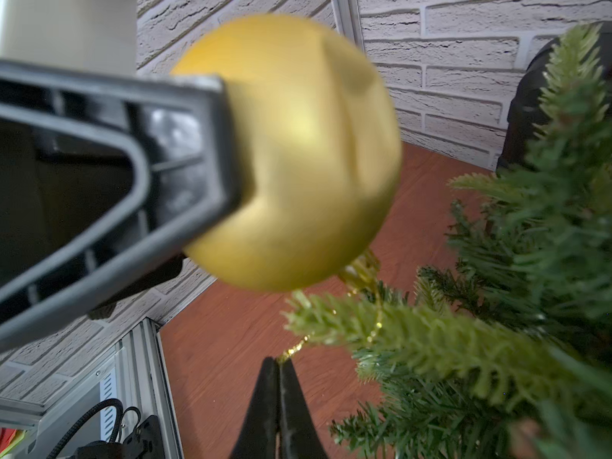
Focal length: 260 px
Camera distance of the spot at pixel [437, 52] (centimeters)? A rough figure will do. Say it as you would aloud. forty-two centimetres
The spot at pixel [493, 33] is how far from the camera (centimeters)? A rough figure will do. Say it as you would aloud. thirty-six centimetres
I'm trying to tell which is farther from the camera, the spot at pixel [267, 395] or the spot at pixel [477, 108]. the spot at pixel [477, 108]
what depth is the spot at pixel [412, 436] at
[centimeters] A rough figure will do. Say it as you would aloud. fourteen centimetres
How far is the spot at pixel [491, 135] from me, looking through this camera (centimeters)? A rough figure will do. Say it as you would aloud. forty-five centimetres
distance camera the spot at pixel [169, 52]
[centimeters] A rough figure will do. Say it as you would aloud. forty centimetres
